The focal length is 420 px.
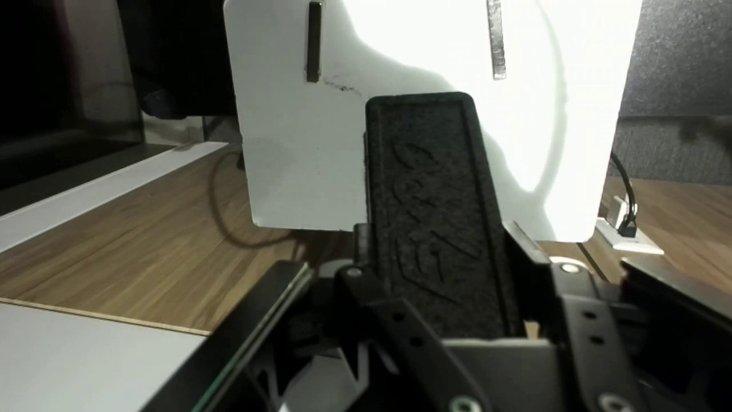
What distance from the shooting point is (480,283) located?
149mm

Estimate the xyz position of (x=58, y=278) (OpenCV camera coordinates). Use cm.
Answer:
(-42.7, 10.1, 58.5)

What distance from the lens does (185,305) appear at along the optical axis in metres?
0.539

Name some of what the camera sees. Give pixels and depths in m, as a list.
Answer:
- socket [639, 242]: 0.765 m
- black felt eraser [429, 161]: 0.179 m

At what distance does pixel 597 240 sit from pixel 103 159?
1.218 m

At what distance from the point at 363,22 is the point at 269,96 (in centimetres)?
9.9

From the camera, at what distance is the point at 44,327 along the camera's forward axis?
501mm

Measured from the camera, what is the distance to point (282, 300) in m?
0.107

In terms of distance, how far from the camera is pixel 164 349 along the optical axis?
0.472 m

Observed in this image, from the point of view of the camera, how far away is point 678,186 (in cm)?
112.6

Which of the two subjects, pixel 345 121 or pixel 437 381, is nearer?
pixel 437 381

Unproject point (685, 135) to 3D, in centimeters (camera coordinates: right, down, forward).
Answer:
(86.4, -19.0, 113.1)

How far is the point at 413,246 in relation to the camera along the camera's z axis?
0.157 m

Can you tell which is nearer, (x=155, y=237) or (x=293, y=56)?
(x=293, y=56)

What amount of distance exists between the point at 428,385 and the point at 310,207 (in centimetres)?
31.6

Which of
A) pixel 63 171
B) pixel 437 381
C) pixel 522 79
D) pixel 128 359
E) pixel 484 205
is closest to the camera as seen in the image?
pixel 437 381

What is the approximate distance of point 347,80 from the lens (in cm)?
33.7

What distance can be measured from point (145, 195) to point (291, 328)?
0.916 meters
